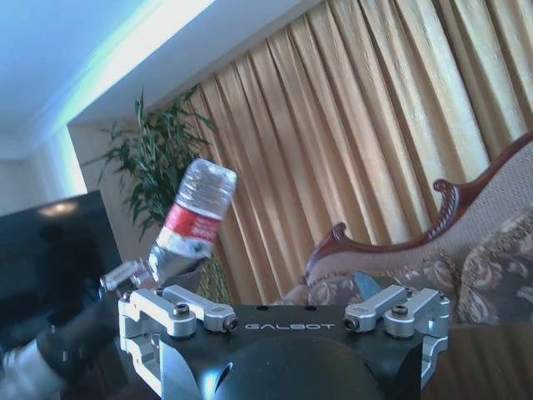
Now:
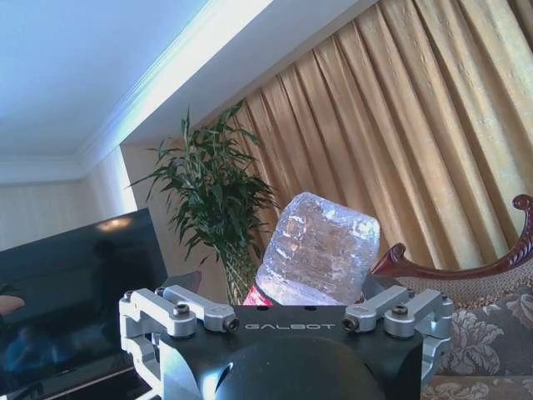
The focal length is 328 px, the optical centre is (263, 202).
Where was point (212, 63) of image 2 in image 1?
[167, 46]
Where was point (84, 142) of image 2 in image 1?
[26, 120]
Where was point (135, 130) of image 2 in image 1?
[84, 110]
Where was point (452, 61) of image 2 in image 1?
[390, 59]
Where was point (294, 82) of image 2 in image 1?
[248, 69]
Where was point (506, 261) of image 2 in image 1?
[427, 235]
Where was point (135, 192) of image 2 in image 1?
[84, 174]
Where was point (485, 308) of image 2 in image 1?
[407, 275]
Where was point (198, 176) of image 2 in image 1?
[152, 158]
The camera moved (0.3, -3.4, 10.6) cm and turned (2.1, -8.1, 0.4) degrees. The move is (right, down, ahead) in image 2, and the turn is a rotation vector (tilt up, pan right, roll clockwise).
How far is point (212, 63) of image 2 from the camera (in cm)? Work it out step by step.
In image 1: (167, 46)
Lens distortion: small
Without the rotation = (167, 46) rotated by (-2.1, 8.1, -0.4) degrees = (216, 65)
Shift in x = 216 - 212 = 4 px, too small to triangulate
Estimated depth: about 203.4 cm
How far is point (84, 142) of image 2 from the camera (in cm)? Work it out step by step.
In image 1: (26, 120)
Lens distortion: small
Without the rotation = (26, 120) rotated by (-2.1, 8.1, -0.4) degrees = (91, 140)
Shift in x = 91 - 84 = 7 px, too small to triangulate
Estimated depth: about 304.5 cm
